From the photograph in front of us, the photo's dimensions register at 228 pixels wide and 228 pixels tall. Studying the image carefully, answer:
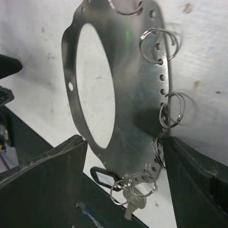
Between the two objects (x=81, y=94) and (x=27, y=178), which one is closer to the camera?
(x=27, y=178)

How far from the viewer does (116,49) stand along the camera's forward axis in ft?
0.504

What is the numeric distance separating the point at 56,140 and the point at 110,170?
0.100 m

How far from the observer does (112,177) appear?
212mm

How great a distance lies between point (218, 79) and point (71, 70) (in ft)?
0.443

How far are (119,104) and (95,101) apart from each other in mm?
30

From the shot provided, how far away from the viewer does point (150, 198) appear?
0.186m

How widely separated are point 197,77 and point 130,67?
0.050 metres

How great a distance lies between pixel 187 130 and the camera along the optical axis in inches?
5.34

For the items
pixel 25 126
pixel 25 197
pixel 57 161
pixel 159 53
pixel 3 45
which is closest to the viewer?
pixel 25 197

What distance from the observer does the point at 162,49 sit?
0.128 meters

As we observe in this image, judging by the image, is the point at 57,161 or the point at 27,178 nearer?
the point at 27,178

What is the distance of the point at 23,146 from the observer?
37.5 cm

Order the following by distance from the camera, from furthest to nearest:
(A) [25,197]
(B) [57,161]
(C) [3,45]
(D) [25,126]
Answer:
(D) [25,126], (C) [3,45], (B) [57,161], (A) [25,197]

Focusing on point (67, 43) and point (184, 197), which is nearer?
point (184, 197)

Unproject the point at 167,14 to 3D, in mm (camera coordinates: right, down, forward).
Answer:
(31, -58, 119)

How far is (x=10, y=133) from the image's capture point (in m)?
0.387

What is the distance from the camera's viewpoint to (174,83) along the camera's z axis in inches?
5.15

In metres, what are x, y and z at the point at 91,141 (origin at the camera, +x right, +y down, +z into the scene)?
(-0.023, 0.028, 0.220)

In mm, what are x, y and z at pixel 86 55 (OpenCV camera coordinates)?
(-23, -50, 179)

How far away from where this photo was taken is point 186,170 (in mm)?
92

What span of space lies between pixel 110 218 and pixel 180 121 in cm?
17.2

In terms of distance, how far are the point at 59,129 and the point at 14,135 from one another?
0.168m
